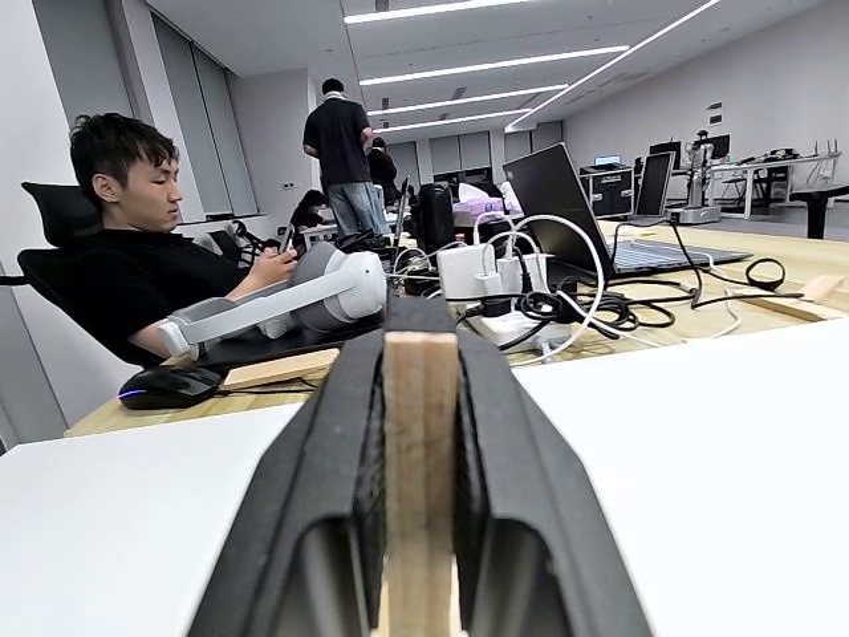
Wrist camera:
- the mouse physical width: 2 in
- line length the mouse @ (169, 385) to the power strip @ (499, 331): 14 in
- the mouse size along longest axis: 4 in
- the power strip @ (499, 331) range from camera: 17 in
